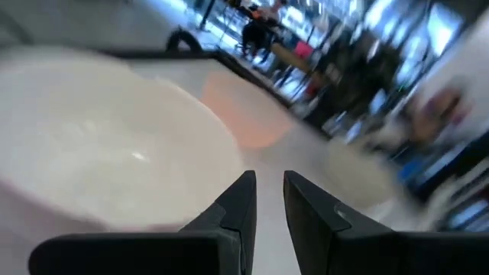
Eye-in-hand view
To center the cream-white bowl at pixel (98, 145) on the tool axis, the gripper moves 142 mm to the left and 24 mm down.
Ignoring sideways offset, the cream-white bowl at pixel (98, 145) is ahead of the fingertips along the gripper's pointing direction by 106 mm.
